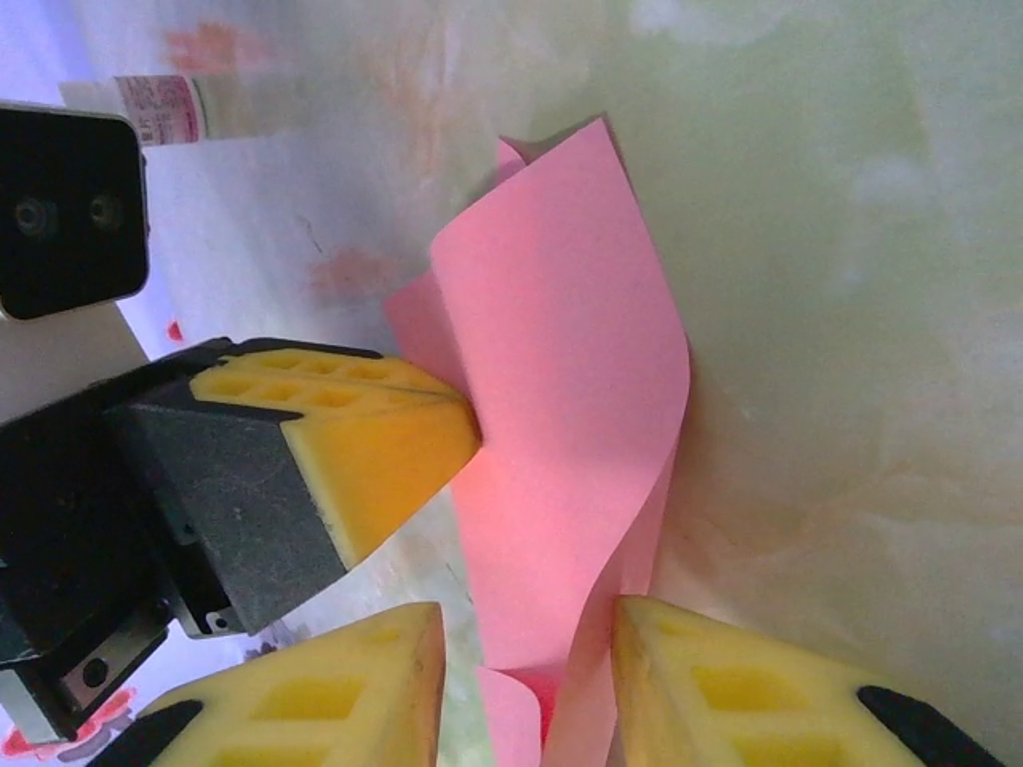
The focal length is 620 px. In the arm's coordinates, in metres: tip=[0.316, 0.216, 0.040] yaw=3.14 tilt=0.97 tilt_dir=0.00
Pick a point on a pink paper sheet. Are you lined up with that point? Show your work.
Pink paper sheet: pixel (560, 368)
Spot straight below the gripper: (638, 566)
Gap right in the picture ≈ -0.021 m
Gap up in the picture ≈ 0.029 m
Picture right, in the arm's axes = (cos(yaw), sin(yaw)) = (cos(3.14), sin(3.14)) = (-1.000, 0.002)
Picture up, in the arm's axes = (-sin(yaw), cos(yaw)) = (-0.002, -1.000)
Move = gap right × picture right + gap up × picture up = -0.021 × (-1.000, 0.002) + 0.029 × (-0.002, -1.000) = (0.021, -0.029) m
Goal = tip + move = (0.316, 0.216) + (0.021, -0.029) = (0.337, 0.187) m
Distance to move = √(0.021² + (-0.029)²) = 0.036 m
Lined up (within 0.02 m)? 0.036 ≥ 0.02, so no
